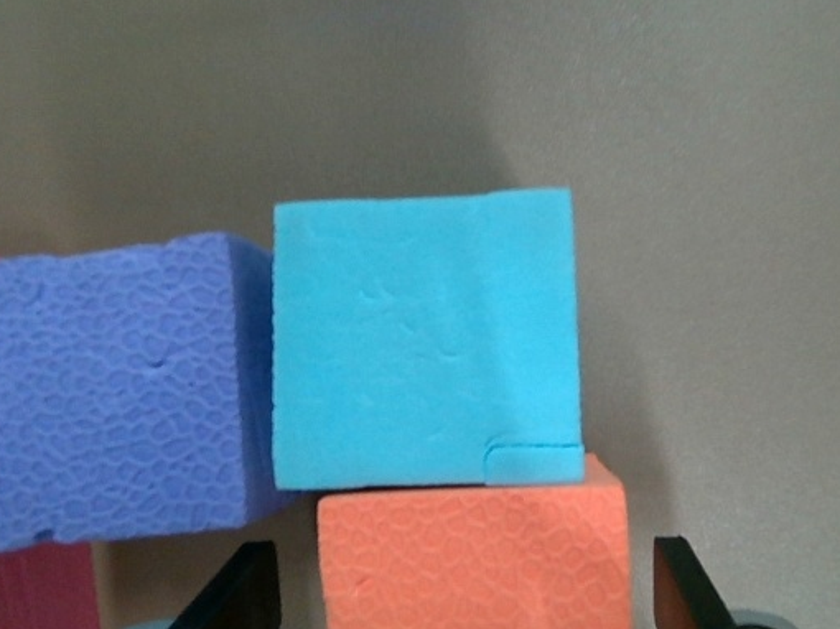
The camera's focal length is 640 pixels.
### If the aim is to nudge the purple block near column 127, row 358 so it ends up further from the orange block near column 481, row 596, should the gripper contact the purple block near column 127, row 358 on its right or left side from the camera's perspective?
a) right b) left
a

### If this image were projected onto a see-through screen, is the purple block near column 127, row 358 on the left or right for viewers on the projector's side?
a) left b) right
a

